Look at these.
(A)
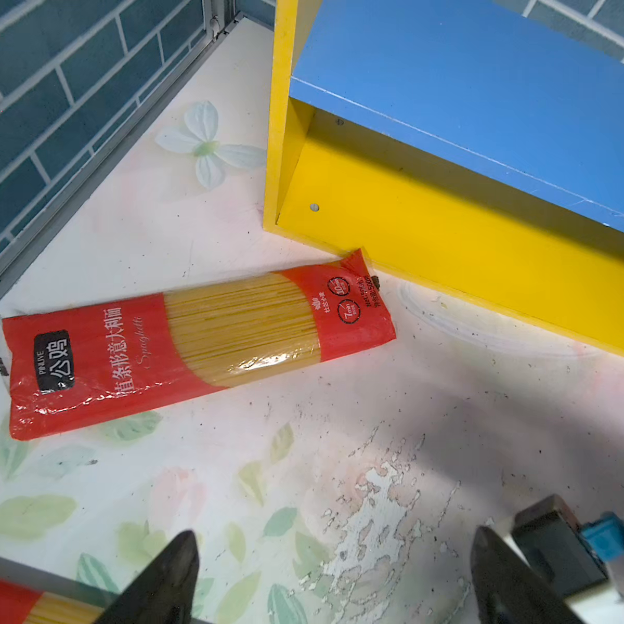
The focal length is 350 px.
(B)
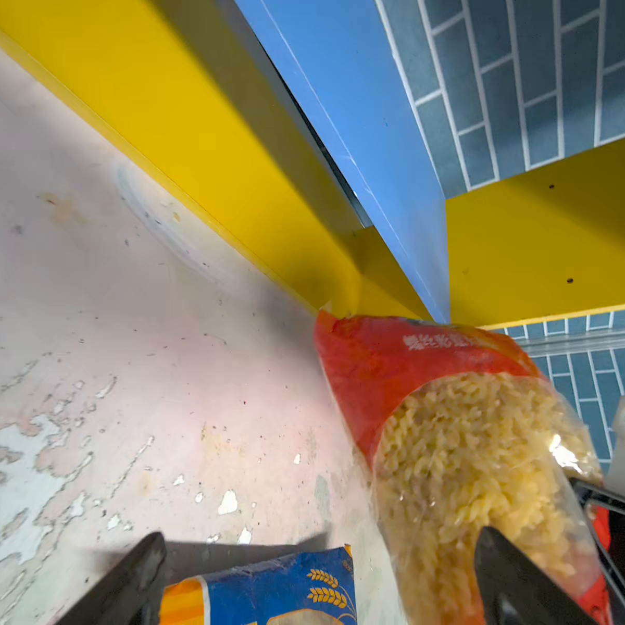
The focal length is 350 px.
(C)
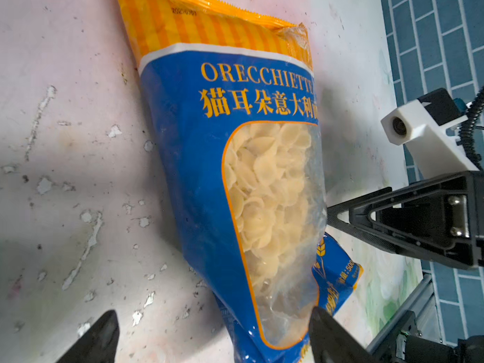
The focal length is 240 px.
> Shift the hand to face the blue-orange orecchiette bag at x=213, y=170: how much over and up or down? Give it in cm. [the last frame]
0.2 centimeters to the right and 3.4 centimeters up, roughly.
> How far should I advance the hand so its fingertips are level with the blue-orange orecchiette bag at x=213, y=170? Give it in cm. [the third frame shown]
Roughly 5.9 centimeters.
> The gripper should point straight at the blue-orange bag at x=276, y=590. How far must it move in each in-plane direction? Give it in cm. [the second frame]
Move the gripper 3.2 centimeters to the left and 20.1 centimeters down.
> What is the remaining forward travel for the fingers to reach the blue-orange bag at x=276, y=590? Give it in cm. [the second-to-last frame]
10.5 centimeters.
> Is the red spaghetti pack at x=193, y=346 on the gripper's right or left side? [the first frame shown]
That's left.
